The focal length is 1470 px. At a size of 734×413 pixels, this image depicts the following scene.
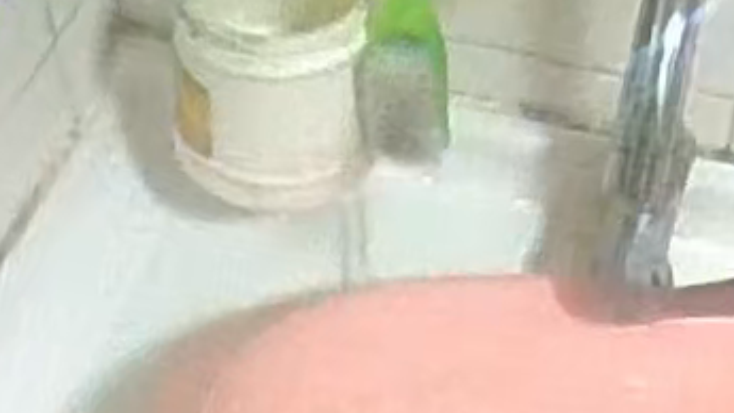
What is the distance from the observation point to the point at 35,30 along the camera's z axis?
0.856 m

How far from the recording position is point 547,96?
2.873 ft

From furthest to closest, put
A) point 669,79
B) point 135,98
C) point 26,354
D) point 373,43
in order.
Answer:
1. point 135,98
2. point 26,354
3. point 373,43
4. point 669,79

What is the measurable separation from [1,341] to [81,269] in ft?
0.212

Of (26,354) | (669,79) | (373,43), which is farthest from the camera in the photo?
(26,354)

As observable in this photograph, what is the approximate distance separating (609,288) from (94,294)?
29.8 centimetres

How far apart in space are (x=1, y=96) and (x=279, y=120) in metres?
0.162

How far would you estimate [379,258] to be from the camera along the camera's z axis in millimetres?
920

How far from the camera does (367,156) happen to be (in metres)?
0.817

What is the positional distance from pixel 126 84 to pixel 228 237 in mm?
123

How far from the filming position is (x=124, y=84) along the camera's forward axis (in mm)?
939

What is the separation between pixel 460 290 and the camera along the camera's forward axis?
851 mm

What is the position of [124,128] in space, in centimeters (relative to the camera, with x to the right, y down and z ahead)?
(-15.1, -4.9, 91.9)

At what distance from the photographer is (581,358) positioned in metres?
0.853

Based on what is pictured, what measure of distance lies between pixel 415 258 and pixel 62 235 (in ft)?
0.711

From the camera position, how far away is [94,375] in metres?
0.860

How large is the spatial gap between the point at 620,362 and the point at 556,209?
0.102 meters

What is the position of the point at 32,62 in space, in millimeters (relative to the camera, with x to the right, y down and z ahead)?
(-195, -84, 858)

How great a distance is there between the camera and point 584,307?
2.762ft

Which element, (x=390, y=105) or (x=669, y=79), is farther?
(x=390, y=105)

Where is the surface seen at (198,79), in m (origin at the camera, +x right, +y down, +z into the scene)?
(-0.090, -0.068, 0.783)

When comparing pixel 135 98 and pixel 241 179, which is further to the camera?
pixel 135 98

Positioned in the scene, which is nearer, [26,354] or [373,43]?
[373,43]
